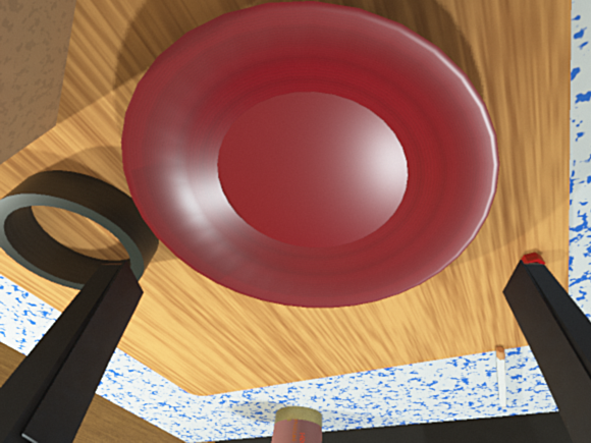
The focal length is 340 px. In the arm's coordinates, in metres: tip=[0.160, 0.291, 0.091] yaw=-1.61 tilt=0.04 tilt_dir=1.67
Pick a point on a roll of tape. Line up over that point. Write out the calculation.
Roll of tape: pixel (79, 200)
Where the gripper would land: (332, 116)
Offset right in the image ≈ -0.146 m
Offset up in the image ≈ -0.049 m
Image right, in the arm's axes = (cos(yaw), sin(yaw)) = (cos(-1.61), sin(-1.61)) = (-0.039, -0.999)
Image up, in the arm's axes = (-sin(yaw), cos(yaw)) = (0.999, -0.039)
Move = offset right × image right + offset up × image up = -0.146 × (-0.039, -0.999) + (-0.049) × (0.999, -0.039) = (-0.043, 0.148) m
Target = tip + move = (0.160, 0.291) + (-0.043, 0.148) = (0.117, 0.439) m
Distance to move = √((-0.043)² + 0.148²) = 0.154 m
Lined up before the move (within 0.02 m)? 0.154 ≥ 0.02, so no
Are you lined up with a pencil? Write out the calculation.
Pencil: pixel (501, 375)
Where the gripper would land: (332, 116)
Offset right in the image ≈ 0.178 m
Offset up in the image ≈ -0.278 m
Image right, in the arm's axes = (cos(yaw), sin(yaw)) = (cos(-1.61), sin(-1.61)) = (-0.039, -0.999)
Image up, in the arm's axes = (-sin(yaw), cos(yaw)) = (0.999, -0.039)
Move = offset right × image right + offset up × image up = 0.178 × (-0.039, -0.999) + (-0.278) × (0.999, -0.039) = (-0.285, -0.167) m
Target = tip + move = (0.160, 0.291) + (-0.285, -0.167) = (-0.125, 0.124) m
Distance to move = √((-0.285)² + (-0.167)²) = 0.330 m
Lined up (within 0.02 m)? 0.330 ≥ 0.02, so no
